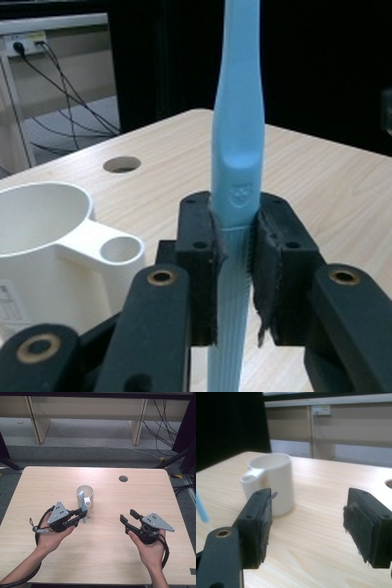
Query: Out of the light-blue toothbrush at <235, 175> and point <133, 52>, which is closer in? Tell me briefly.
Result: Should be the light-blue toothbrush at <235, 175>.
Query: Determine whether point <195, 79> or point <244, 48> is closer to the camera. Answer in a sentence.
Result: Point <244, 48> sits closer.
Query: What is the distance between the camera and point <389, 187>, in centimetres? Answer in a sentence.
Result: That's 40.8 centimeters.
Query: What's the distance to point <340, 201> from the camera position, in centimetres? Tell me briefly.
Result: Around 38.4 centimeters.
